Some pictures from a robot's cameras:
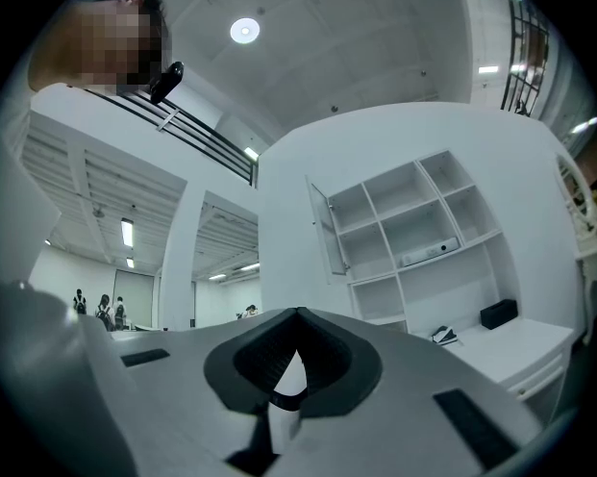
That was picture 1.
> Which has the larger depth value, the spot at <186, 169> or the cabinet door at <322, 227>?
spot at <186, 169>
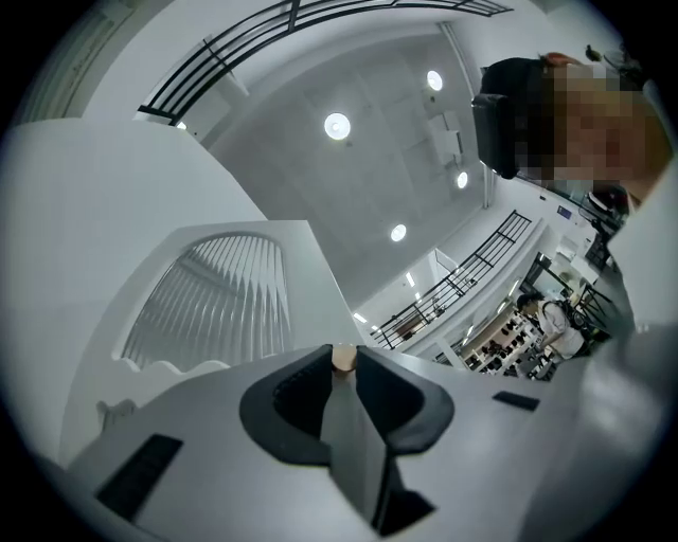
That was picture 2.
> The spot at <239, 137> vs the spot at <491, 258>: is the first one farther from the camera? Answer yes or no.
No.
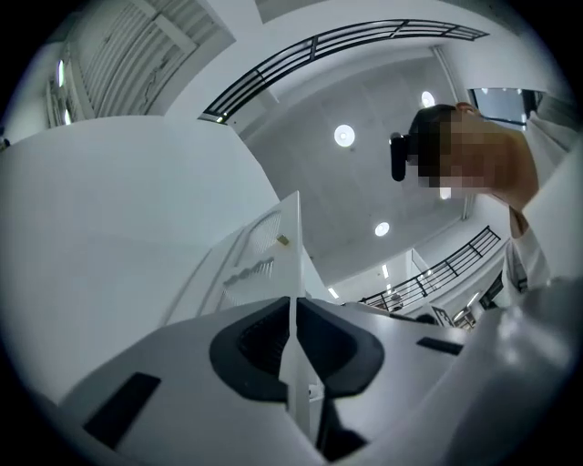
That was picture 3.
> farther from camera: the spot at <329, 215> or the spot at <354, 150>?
spot at <329, 215>
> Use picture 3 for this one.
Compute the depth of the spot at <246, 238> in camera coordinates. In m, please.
0.50
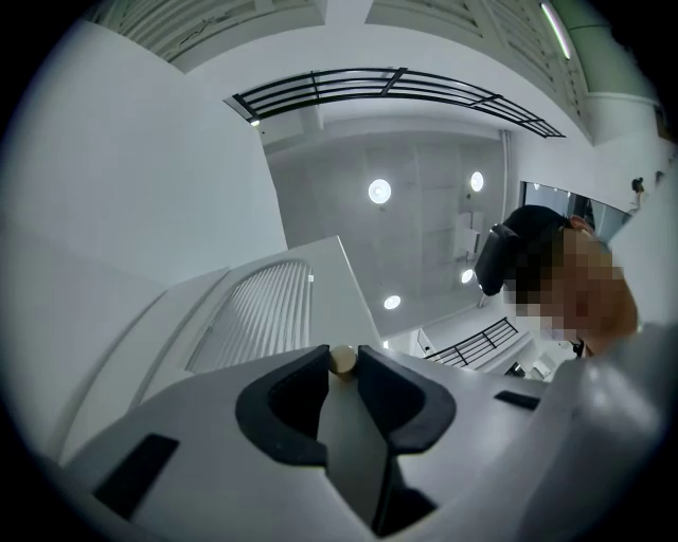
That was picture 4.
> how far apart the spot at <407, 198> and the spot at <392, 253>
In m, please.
1.77
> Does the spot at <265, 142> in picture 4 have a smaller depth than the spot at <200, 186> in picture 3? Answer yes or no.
No.
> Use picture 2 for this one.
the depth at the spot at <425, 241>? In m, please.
5.84
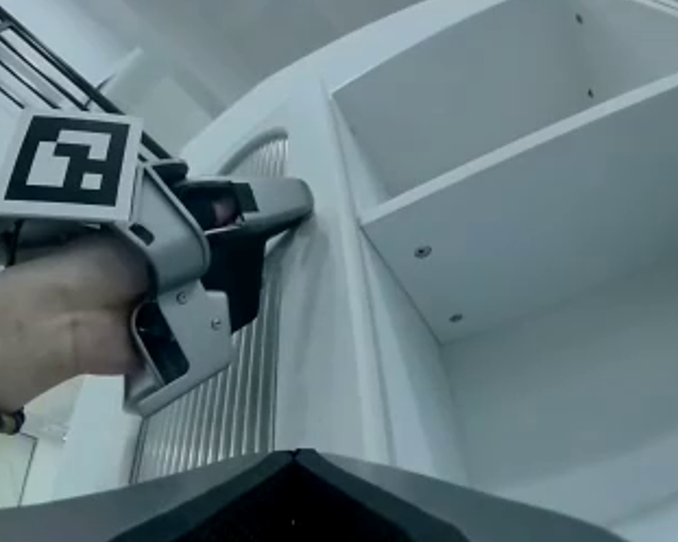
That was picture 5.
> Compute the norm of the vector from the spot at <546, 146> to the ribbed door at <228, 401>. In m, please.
0.30
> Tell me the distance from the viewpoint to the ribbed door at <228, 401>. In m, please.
0.23
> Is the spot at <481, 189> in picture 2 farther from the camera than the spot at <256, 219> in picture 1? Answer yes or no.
Yes.
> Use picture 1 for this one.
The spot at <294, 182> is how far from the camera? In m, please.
1.71
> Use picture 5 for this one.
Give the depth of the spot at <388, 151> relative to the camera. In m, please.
0.56
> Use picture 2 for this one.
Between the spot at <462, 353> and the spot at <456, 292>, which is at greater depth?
spot at <462, 353>
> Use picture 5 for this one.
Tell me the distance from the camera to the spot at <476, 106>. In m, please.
0.50
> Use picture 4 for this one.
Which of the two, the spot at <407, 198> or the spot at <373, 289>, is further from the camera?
spot at <373, 289>
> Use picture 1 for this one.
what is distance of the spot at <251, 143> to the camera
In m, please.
4.39
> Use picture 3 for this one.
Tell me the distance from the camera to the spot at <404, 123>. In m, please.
3.06
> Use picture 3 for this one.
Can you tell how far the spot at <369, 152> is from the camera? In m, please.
3.80
